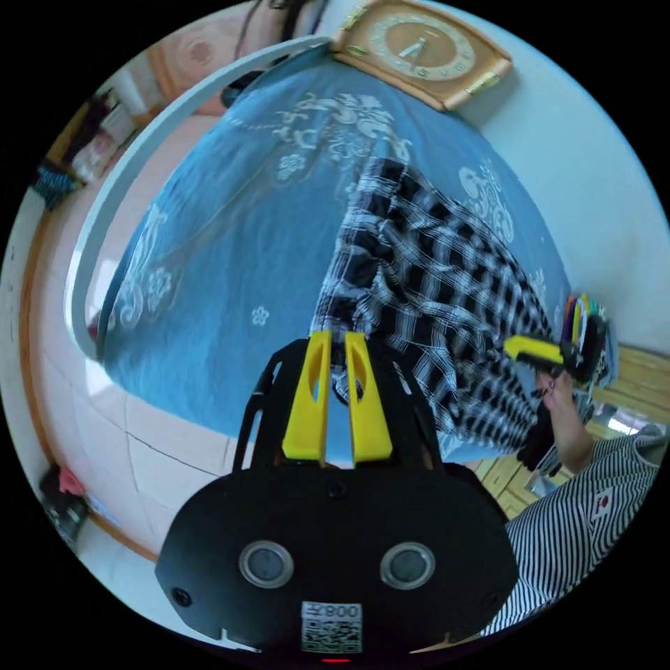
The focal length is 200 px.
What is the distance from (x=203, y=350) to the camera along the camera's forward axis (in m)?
0.25

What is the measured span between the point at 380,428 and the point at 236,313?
25.4 centimetres

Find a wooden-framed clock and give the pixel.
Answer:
(422,52)

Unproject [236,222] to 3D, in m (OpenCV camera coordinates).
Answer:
(-0.146, -0.173, 0.234)

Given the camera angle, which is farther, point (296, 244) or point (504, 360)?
point (504, 360)

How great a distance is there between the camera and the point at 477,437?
1.468ft

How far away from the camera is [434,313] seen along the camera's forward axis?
0.34 m

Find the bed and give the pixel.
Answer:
(230, 251)

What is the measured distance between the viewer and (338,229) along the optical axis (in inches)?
11.05

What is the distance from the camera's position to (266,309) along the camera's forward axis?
26.7 cm

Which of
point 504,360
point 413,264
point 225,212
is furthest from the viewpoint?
point 504,360

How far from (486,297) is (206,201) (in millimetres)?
596

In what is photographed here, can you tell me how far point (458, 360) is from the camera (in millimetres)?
384

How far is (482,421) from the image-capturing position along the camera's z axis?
44.7 cm

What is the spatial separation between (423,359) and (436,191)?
1.071 ft

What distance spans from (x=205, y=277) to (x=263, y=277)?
3.37 inches

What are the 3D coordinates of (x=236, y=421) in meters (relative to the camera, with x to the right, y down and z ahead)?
(-0.160, 0.125, 0.272)

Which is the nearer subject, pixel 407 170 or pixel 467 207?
pixel 407 170

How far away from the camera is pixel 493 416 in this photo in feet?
1.53
